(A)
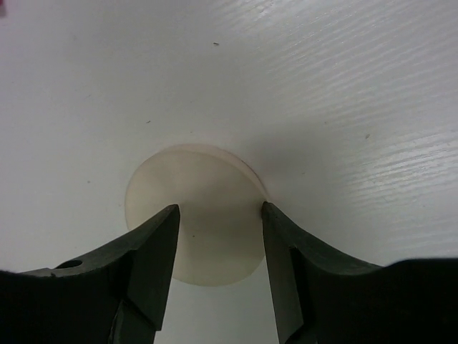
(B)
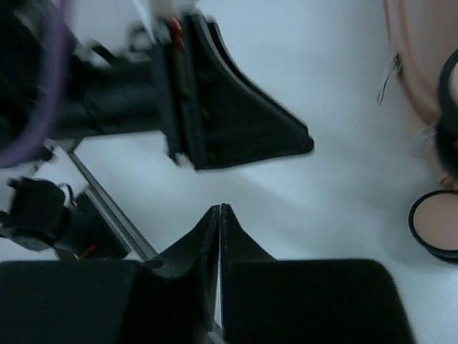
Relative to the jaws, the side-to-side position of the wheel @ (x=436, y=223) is 19 centimeters to the right.
